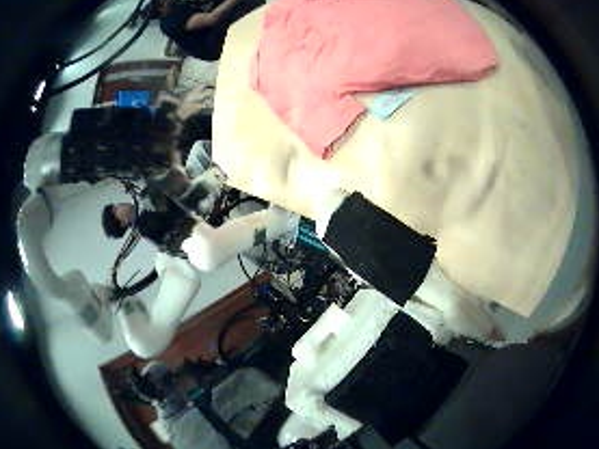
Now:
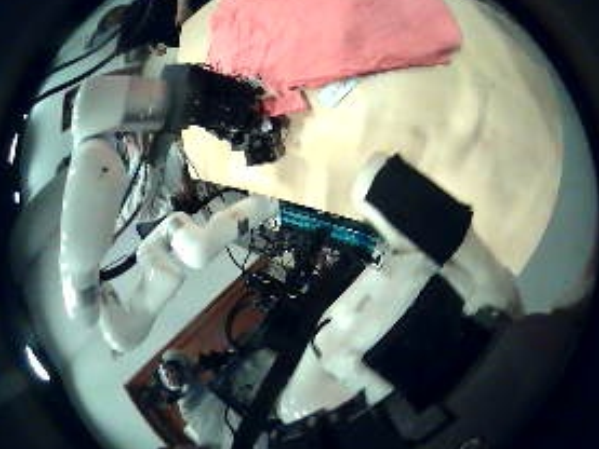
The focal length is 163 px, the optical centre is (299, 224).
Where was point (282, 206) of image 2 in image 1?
[301, 222]
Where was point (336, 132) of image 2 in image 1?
[372, 156]
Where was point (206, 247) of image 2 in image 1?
[218, 248]
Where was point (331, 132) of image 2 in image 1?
[368, 155]
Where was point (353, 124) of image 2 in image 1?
[391, 150]
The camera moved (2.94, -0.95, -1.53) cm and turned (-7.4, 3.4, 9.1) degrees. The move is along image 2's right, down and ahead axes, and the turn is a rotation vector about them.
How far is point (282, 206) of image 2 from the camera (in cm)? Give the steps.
Match in image 1: (301, 222)
Lens distortion: small
With the camera's turn undone = (301, 222) rotated by (7.4, -3.4, -9.1) degrees = (289, 201)
Shift in x = 289 - 282 = 7 px, too small to triangulate
Depth ≈ 53.0 cm
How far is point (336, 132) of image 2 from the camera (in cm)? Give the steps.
Match in image 1: (372, 156)
Lens distortion: too large to triangulate
Depth ≈ 29.8 cm
